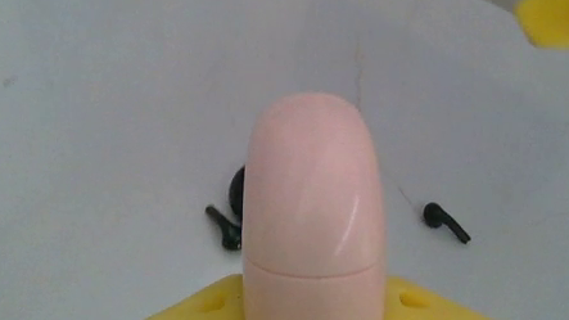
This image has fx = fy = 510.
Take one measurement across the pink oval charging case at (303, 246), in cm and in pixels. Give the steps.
True span ≈ 2.0 cm
Edges: (242, 246), (384, 246)
Apparent span = 384 - 242 = 142 px
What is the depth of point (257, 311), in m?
0.068
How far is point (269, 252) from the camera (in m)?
0.065
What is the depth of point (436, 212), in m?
0.309
